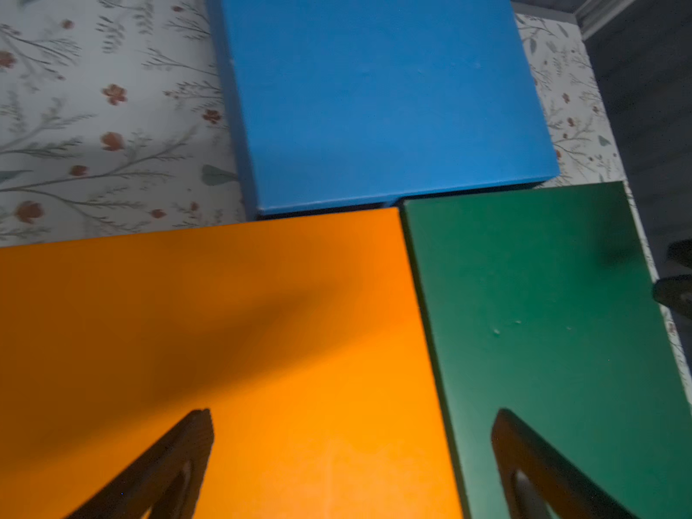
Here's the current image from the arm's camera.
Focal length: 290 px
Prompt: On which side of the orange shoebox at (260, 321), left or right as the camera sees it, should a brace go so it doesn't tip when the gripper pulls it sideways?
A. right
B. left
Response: A

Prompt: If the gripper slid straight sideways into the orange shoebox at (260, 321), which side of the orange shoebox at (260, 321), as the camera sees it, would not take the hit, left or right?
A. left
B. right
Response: A

